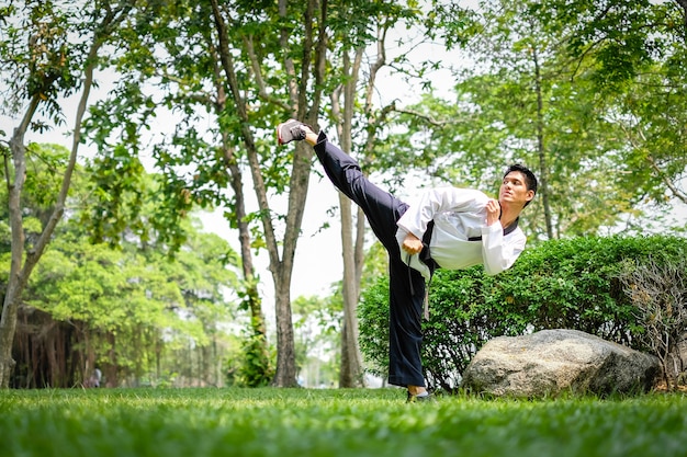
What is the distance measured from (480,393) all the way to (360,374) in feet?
25.7

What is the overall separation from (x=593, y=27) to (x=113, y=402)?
7.79m

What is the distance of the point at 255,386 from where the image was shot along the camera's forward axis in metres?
13.4

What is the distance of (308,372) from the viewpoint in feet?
251

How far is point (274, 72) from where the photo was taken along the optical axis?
16016 millimetres

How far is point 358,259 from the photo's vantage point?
54.7ft

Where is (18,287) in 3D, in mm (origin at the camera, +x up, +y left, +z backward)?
(-1021, 5608, -11781)

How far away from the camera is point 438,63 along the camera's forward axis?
42.4 ft

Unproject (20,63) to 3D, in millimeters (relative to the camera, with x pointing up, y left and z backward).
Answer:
(2898, 5651, -11953)

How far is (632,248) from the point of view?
272 inches

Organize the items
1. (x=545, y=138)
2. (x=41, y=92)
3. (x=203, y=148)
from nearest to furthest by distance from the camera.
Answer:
(x=41, y=92)
(x=203, y=148)
(x=545, y=138)

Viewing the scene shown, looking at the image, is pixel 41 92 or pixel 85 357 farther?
pixel 85 357

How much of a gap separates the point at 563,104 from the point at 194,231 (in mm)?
22002

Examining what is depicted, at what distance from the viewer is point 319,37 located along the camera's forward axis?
11102mm

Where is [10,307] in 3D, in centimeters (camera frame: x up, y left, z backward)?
(-134, 567, -1163)

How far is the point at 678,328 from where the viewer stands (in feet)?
21.6

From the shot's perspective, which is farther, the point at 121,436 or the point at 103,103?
the point at 103,103

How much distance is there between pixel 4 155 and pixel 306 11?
19.1 ft

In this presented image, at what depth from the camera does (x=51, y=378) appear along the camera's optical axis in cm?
2594

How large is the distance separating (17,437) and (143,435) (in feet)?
1.38

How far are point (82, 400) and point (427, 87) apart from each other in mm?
10081

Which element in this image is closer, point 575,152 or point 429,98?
point 575,152

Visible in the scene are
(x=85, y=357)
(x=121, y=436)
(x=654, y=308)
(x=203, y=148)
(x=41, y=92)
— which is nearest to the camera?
(x=121, y=436)
